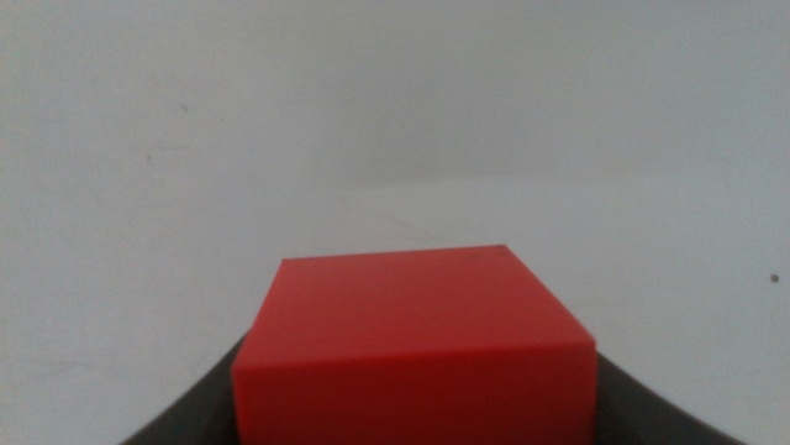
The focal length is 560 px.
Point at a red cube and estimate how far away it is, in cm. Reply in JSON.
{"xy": [412, 347], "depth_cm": 8.8}
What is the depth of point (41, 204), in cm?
18.1
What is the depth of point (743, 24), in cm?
20.0
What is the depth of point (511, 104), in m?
0.19
